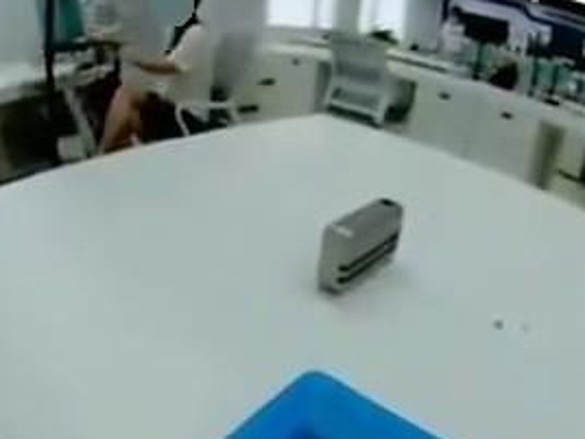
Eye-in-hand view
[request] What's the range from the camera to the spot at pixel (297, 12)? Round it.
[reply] The depth is 534 cm.
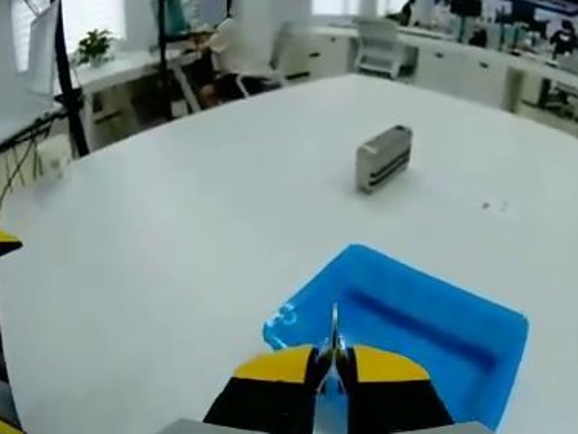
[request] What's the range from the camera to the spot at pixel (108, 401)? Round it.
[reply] The depth is 21 cm.
